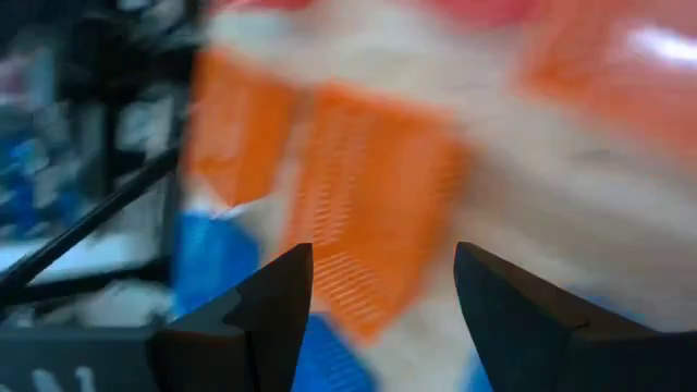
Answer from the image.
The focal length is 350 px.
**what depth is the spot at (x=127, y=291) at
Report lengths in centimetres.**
approx. 62.2 centimetres

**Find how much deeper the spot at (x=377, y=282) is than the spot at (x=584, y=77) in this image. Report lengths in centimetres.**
approx. 9.0 centimetres

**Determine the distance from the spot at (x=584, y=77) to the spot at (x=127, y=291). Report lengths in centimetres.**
approx. 72.1 centimetres

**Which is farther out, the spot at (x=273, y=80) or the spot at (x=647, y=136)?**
the spot at (x=273, y=80)

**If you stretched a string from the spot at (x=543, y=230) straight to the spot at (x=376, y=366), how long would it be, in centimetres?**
approx. 19.4 centimetres

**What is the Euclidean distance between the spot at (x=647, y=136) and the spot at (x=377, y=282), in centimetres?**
approx. 19.5 centimetres

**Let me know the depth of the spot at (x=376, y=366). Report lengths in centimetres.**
approx. 31.7 centimetres

